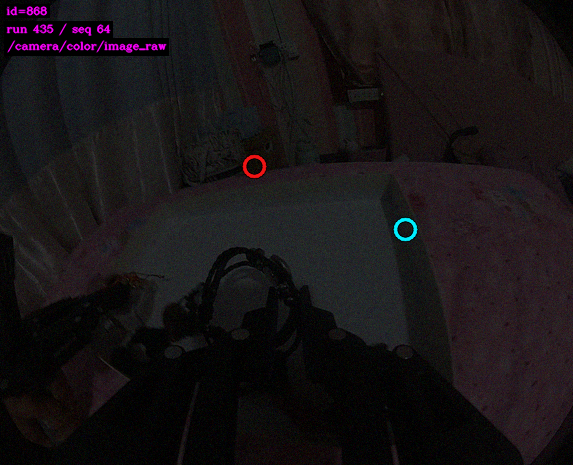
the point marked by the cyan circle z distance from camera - 18.1 cm
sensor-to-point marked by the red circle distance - 88.8 cm
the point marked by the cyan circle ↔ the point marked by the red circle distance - 79.7 cm
